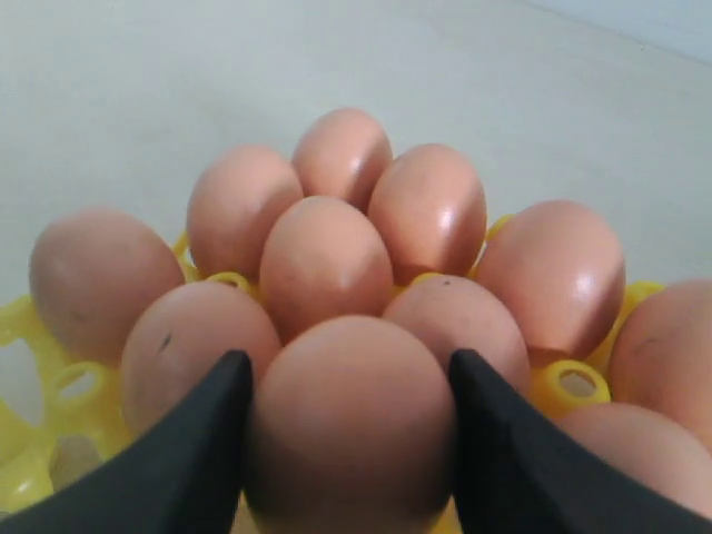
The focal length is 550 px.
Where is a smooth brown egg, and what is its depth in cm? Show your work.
Pixel: (243, 194)
Opposite edges: (202, 274), (272, 149)
Size in the image = √((272 - 202)² + (274 - 149)²) = 143 px
Actual size ≈ 4.9 cm
Depth = focal length · actual size / size in the image = 550 · 4.9 / 143 = 18.8 cm
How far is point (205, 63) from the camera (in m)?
0.418
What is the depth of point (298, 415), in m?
0.095
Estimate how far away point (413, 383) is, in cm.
9.8
